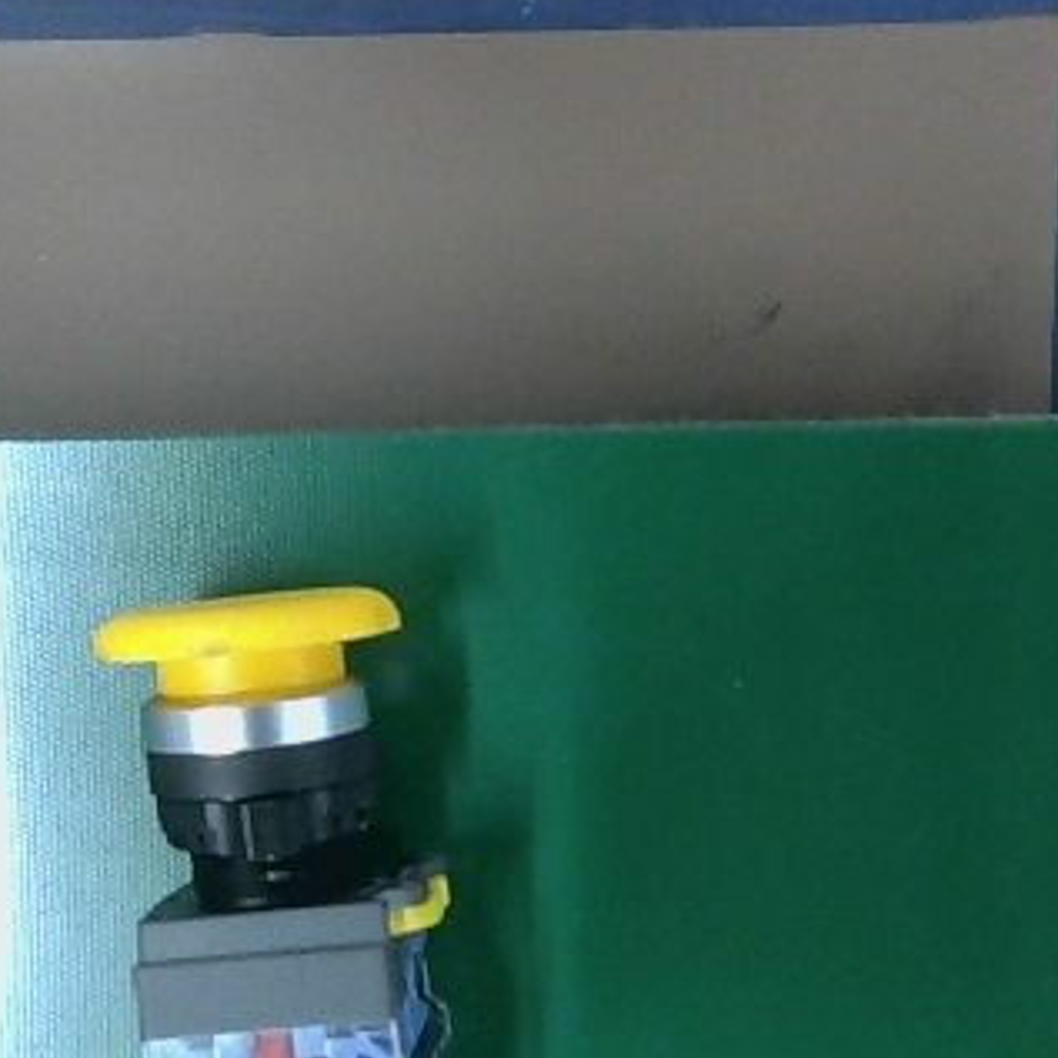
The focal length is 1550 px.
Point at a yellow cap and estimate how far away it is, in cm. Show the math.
Position in the image: (225, 649)
Opposite edges: (113, 662), (375, 635)
Span in pixels = √((375 - 113)² + (662 - 635)²) = 263 px
Physical span ≈ 3.4 cm
Depth = focal length × physical span / span in pixels = 1550 × 3.4 / 263 = 20.0 cm
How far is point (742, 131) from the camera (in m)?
0.281
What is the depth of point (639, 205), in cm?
28.3
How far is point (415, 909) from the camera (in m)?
0.204
